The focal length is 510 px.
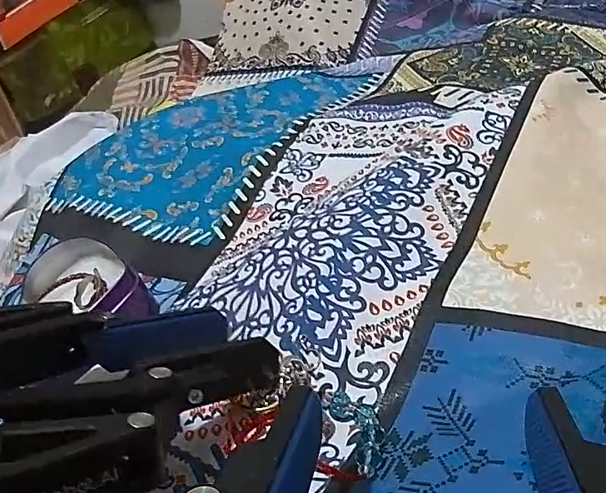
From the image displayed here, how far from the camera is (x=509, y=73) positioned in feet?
1.27

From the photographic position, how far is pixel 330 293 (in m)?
0.20

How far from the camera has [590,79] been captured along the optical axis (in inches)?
11.39

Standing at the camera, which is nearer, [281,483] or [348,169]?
[281,483]

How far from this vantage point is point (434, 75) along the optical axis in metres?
0.42

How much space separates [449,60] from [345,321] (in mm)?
333

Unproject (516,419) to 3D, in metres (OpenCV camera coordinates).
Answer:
(0.059, 0.049, 0.131)

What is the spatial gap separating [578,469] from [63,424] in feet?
0.38

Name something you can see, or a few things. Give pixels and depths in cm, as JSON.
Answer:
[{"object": "orange box", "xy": [35, 12], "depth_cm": 131.8}]

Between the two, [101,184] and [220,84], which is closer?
[101,184]

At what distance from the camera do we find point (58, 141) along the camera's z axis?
3.101 ft

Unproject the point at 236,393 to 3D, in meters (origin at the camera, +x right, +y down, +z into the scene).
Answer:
(-0.024, 0.049, 0.170)

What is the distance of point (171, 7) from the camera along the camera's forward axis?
5.599 ft

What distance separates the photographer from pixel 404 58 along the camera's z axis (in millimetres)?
464

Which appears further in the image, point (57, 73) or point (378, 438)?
point (57, 73)

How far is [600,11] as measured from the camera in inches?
19.63

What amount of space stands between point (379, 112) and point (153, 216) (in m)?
0.17

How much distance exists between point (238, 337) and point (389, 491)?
0.10 m
